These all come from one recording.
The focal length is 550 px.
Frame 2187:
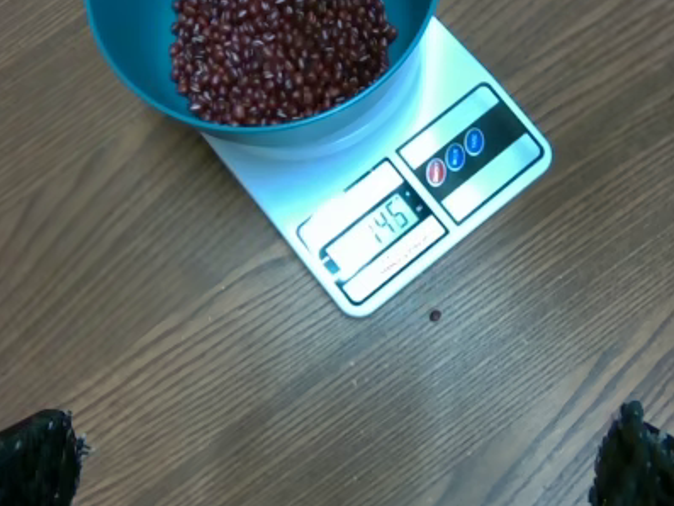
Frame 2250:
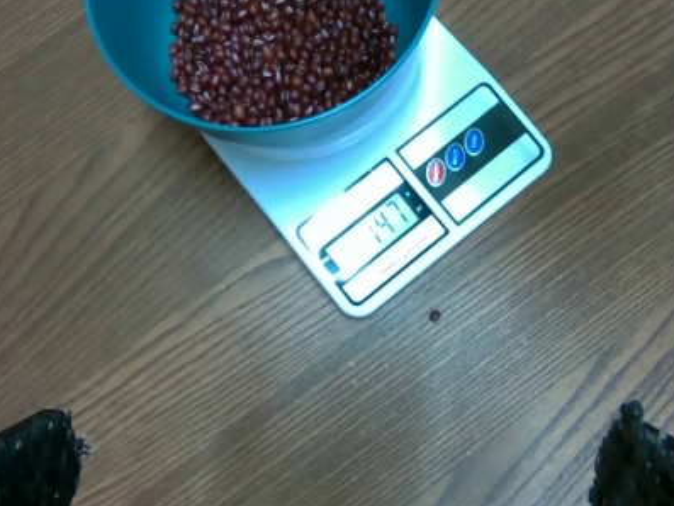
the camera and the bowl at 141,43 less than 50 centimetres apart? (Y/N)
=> Y
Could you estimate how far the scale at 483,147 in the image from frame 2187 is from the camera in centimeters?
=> 31.2 centimetres
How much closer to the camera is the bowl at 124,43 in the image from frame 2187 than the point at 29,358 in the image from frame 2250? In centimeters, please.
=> 5.6 centimetres
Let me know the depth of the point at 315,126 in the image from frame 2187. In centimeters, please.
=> 26.1 centimetres
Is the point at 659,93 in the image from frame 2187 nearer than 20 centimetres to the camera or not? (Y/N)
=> N
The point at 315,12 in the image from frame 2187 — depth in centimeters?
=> 30.0 centimetres
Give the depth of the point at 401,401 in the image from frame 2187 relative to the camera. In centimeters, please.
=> 30.6 centimetres
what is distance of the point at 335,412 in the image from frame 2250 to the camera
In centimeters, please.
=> 30.7 centimetres
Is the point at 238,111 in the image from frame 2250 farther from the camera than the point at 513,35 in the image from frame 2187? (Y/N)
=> N
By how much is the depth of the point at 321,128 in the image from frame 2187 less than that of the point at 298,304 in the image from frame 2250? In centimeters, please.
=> 5.1 centimetres
